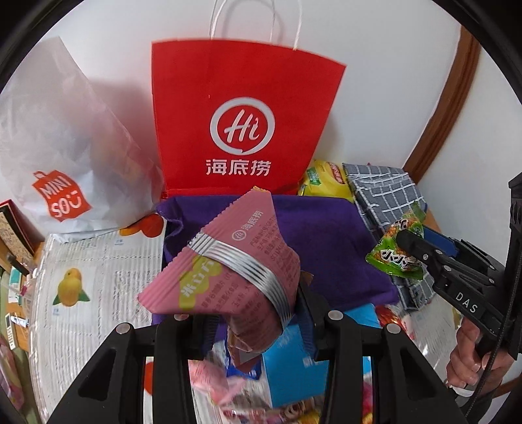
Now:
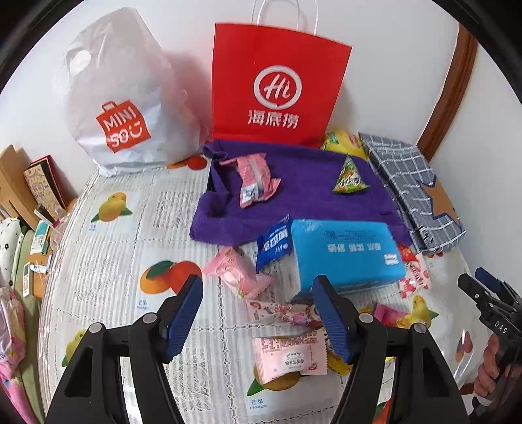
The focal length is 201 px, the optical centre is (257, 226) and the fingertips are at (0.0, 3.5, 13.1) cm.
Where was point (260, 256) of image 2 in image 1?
[229, 356]
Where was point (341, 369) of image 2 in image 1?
out of view
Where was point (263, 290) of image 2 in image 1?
[236, 393]
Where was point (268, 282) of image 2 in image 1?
[240, 385]
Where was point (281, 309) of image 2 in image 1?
[254, 415]
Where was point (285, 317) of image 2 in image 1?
[259, 421]
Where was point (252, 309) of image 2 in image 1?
[225, 418]
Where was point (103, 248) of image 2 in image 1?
[71, 338]
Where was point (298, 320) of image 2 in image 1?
[272, 421]
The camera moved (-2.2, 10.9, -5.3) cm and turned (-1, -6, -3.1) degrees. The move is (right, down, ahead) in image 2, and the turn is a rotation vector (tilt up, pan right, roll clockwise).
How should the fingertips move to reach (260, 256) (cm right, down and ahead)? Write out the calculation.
Match in image 1: (229, 356)
Lens distortion: too large to triangulate
Estimated depth: about 24.1 cm
Right of the camera = (x - centre x) * depth / focal length = (260 - 257) * 24.1 / 201 = 0.4 cm
Down from the camera = (y - centre y) * depth / focal length = (256 - 226) * 24.1 / 201 = 3.6 cm
From the fingertips = (right, down, depth) - fingertips = (0.4, 3.6, 24.1) - (0.0, 3.5, 13.1) = (0.4, 0.1, 11.0) cm
If I closed now, would that point be between the fingertips? no
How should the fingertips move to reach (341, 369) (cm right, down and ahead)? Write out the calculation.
Match in image 1: out of view, so can't triangulate
Estimated depth: about 17.1 cm
Right of the camera: about 9.5 cm
Down from the camera: about 16.1 cm
From the fingertips = (right, down, depth) - fingertips = (9.5, 16.1, 17.1) - (0.0, 3.5, 13.1) = (9.5, 12.6, 4.0) cm
If I closed now, would that point be between the fingertips? no
